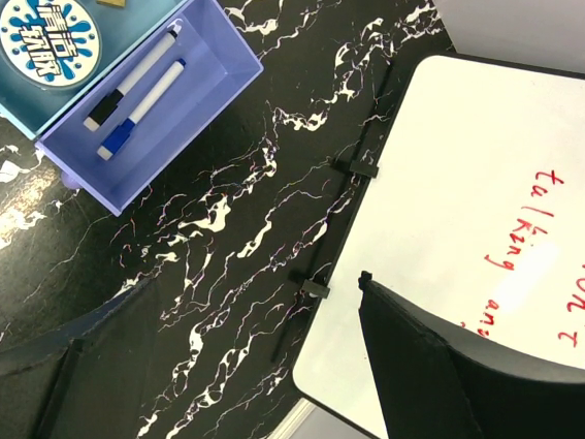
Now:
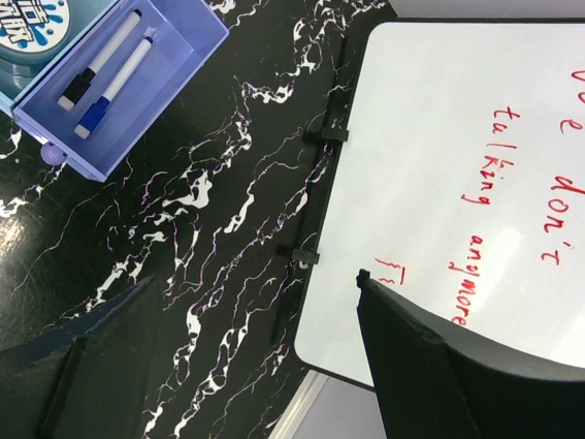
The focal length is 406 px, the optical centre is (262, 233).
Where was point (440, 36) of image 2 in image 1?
[492, 80]
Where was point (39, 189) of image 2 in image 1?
[58, 204]
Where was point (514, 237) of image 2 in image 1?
[533, 309]
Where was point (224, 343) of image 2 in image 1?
[224, 361]
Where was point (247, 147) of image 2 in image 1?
[271, 174]
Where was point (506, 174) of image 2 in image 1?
[537, 241]
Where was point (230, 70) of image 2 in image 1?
[263, 95]
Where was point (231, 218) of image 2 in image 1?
[246, 243]
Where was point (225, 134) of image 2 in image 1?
[250, 160]
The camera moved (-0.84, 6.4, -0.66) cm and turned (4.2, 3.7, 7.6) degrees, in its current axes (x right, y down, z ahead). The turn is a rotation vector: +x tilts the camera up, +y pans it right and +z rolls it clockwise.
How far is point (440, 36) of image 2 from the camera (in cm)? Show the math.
In image 1: (492, 80)
Lens distortion: small
Without the rotation = (492, 80) rotated by (-4.2, -3.7, -7.6) degrees = (434, 92)
Disparity in y = 92 − 36 = 56 px
Pixels from centre = 92 − 233 = -141 px
Depth = (focal length × move down − pixels from centre × move ahead) ÷ disparity = (406 × 6.4 − (-141) × (-0.66)) ÷ 56 = (2598.4 − 93.06) ÷ 56 = 2505.34 ÷ 56 = 44.7 cm
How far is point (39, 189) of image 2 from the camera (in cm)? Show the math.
In image 1: (58, 204)
Lens distortion: small
Without the rotation = (58, 204) rotated by (-4.2, -3.7, -7.6) degrees = (24, 263)
Disparity in y = 263 − 189 = 74 px
Pixels from centre = 263 − 233 = 30 px
Depth = (focal length × move down − pixels from centre × move ahead) ÷ disparity = (406 × 6.4 − 30 × (-0.66)) ÷ 74 = (2598.4 − (-19.8)) ÷ 74 = 2618.2 ÷ 74 = 35.4 cm
